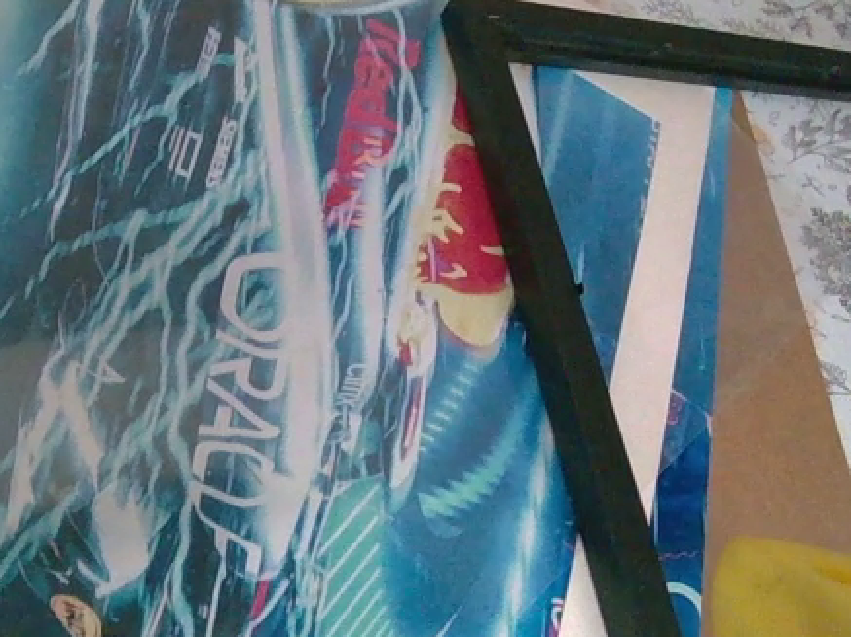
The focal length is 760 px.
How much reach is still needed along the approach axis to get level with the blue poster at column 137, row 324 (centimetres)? 12.9 centimetres
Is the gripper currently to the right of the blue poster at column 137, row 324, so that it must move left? Yes
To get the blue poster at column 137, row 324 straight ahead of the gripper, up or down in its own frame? Down
